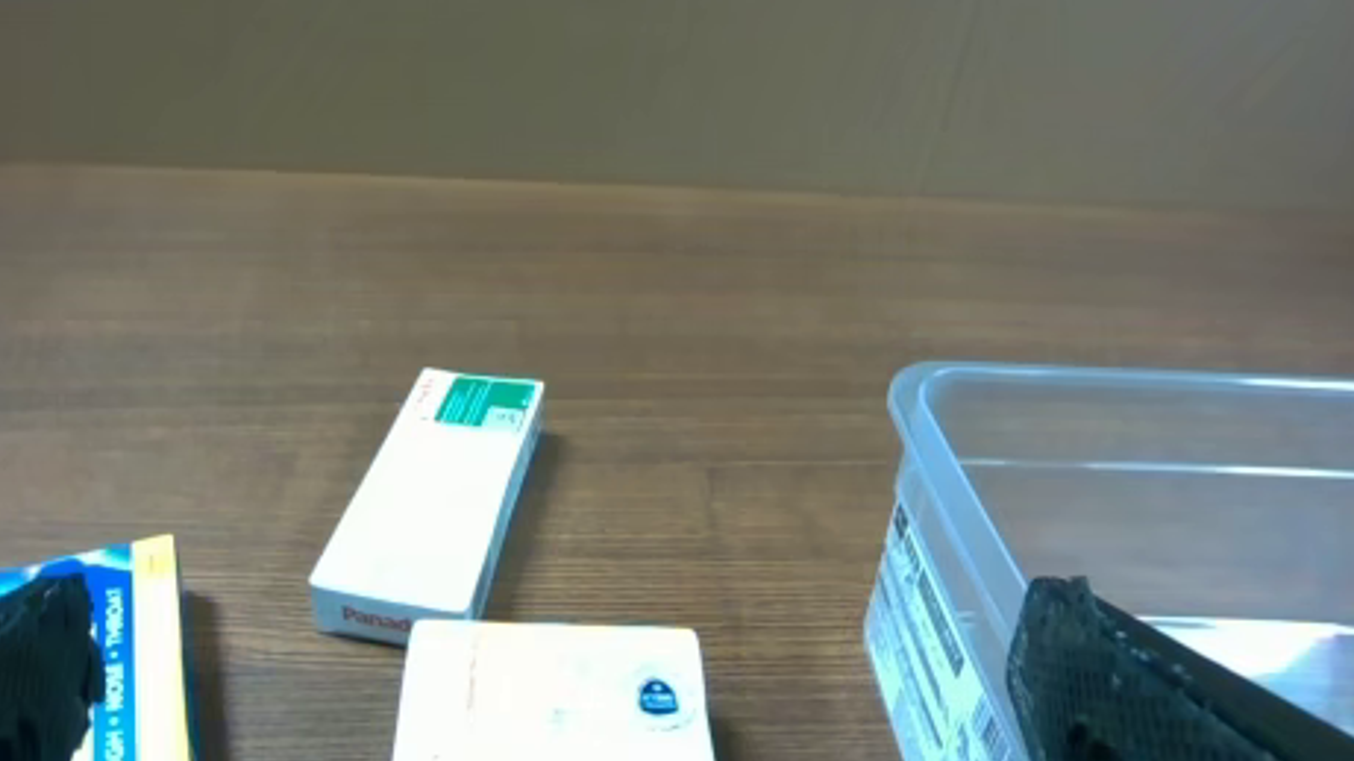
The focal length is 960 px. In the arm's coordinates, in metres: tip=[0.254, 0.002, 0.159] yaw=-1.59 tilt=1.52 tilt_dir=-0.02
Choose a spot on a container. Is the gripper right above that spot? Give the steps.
Container: pixel (1267, 506)
Where the gripper would land: below the image
Offset right in the image ≈ 0.230 m
Offset up in the image ≈ 0.158 m
Image right, in the arm's axes = (cos(yaw), sin(yaw)) = (cos(-1.59), sin(-1.59)) = (-0.019, -1.000)
Image up, in the arm's axes = (-sin(yaw), cos(yaw)) = (1.000, -0.019)
Move = offset right × image right + offset up × image up = 0.230 × (-0.019, -1.000) + 0.158 × (1.000, -0.019) = (0.154, -0.233) m
New position = tip + move = (0.254, 0.002) + (0.154, -0.233) = (0.408, -0.231) m
Distance to move = √(0.154² + (-0.233)²) = 0.279 m
Lined up (within 0.02 m)? 0.279 ≥ 0.02, so no
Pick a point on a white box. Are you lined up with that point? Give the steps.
White box: pixel (412, 553)
Where the gripper would land: below the image
Offset right in the image ≈ -0.037 m
Offset up in the image ≈ 0.154 m
Image right, in the arm's axes = (cos(yaw), sin(yaw)) = (cos(-1.59), sin(-1.59)) = (-0.019, -1.000)
Image up, in the arm's axes = (-sin(yaw), cos(yaw)) = (1.000, -0.019)
Move = offset right × image right + offset up × image up = -0.037 × (-0.019, -1.000) + 0.154 × (1.000, -0.019) = (0.155, 0.034) m
New position = tip + move = (0.254, 0.002) + (0.155, 0.034) = (0.409, 0.036) m
Distance to move = √(0.155² + 0.034²) = 0.159 m
Lined up (within 0.02 m)? 0.159 ≥ 0.02, so no
